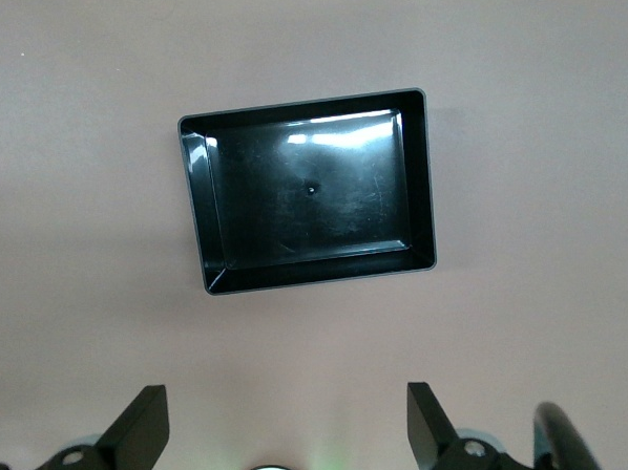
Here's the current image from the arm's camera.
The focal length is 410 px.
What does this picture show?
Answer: A shiny black rectangular tray sits on a plain light surface, with dark gripper parts visible along the bottom edge.
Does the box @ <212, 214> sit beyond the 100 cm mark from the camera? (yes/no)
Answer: no
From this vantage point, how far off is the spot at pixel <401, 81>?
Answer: Around 61.6 cm.
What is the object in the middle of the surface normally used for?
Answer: It is normally used for holding or carrying things.
